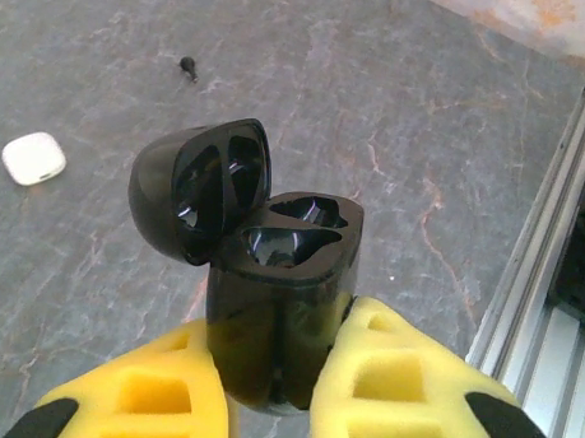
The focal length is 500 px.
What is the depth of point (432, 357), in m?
0.070
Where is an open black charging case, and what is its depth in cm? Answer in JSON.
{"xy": [282, 284], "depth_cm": 6.8}
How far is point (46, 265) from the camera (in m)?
0.377
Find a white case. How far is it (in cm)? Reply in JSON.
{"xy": [33, 157], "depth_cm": 41.9}
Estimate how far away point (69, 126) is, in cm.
46.8
